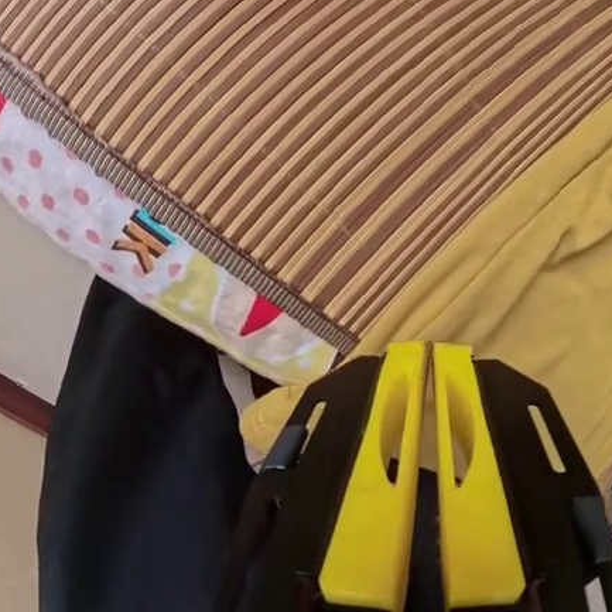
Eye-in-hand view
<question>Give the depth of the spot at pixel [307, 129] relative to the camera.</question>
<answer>Along the camera's viewing axis, the spot at pixel [307, 129] is 24.0 cm out.</answer>
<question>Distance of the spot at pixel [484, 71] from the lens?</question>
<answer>The distance from the camera to the spot at pixel [484, 71] comes out to 23.3 cm.</answer>
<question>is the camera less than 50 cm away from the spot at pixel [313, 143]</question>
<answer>yes</answer>
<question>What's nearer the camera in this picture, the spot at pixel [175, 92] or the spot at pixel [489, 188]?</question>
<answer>Between the spot at pixel [175, 92] and the spot at pixel [489, 188], the one more in the foreground is the spot at pixel [175, 92].</answer>
